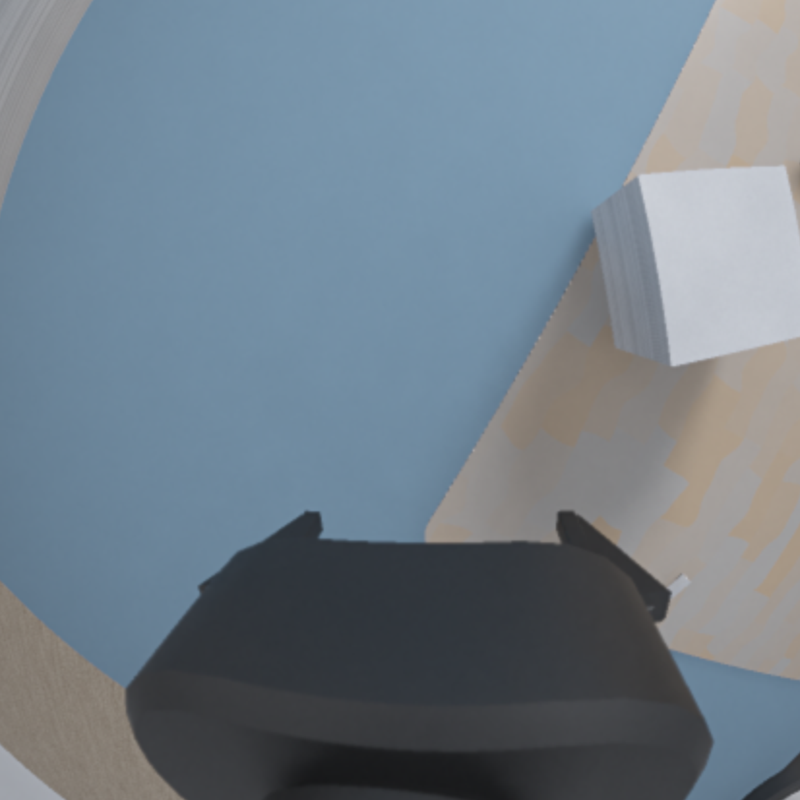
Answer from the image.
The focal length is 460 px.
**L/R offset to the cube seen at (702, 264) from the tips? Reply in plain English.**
Estimate: 2.8 in to the right.

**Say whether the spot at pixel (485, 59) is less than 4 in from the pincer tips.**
nope

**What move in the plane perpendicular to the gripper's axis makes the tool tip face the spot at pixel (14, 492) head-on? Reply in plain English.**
Roughly 11.0 in to the left and 1.7 in down.

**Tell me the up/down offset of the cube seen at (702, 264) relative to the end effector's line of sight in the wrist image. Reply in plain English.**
Should be 3.2 in up.

